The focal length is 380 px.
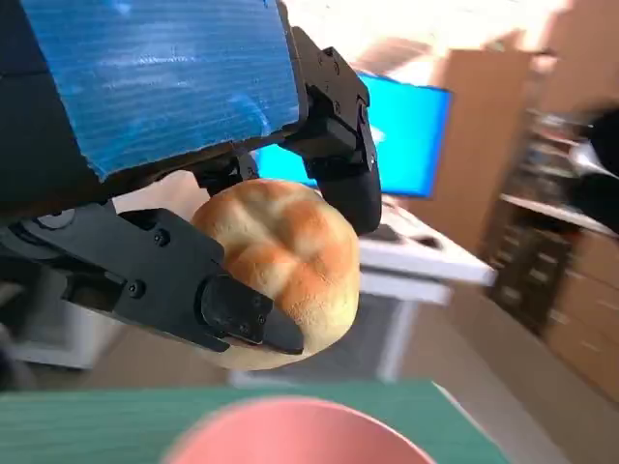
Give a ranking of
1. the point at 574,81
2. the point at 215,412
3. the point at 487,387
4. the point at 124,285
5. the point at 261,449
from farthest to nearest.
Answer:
the point at 574,81
the point at 487,387
the point at 215,412
the point at 261,449
the point at 124,285

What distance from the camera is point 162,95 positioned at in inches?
2.27

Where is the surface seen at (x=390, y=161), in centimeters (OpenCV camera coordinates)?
(26.7, -23.7, 123.8)

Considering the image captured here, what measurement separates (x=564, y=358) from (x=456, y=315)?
0.66 m

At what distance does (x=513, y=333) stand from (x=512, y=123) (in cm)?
154.1

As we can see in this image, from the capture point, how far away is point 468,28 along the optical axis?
152.82 inches

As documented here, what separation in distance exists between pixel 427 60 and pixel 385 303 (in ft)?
11.79

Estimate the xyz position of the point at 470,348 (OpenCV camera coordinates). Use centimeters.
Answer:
(95.2, 66.9, 221.3)

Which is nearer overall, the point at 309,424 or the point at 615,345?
the point at 309,424

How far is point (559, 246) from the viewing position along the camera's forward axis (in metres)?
2.50

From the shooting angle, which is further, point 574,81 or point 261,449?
point 574,81

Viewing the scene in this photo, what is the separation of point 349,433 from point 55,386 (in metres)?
1.53

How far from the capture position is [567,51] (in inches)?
115.88

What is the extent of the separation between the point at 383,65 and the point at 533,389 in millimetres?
3226

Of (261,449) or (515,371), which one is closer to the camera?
(261,449)

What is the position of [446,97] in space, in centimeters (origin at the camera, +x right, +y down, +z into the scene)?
(44.7, -44.5, 122.2)

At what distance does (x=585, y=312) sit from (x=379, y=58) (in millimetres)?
2934

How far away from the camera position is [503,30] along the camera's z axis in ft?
12.78

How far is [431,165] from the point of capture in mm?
1270

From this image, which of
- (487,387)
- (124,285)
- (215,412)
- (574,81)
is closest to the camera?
(124,285)

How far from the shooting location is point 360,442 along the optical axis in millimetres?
298

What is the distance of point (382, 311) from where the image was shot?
114.2 centimetres

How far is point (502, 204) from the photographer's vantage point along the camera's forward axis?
2998 millimetres
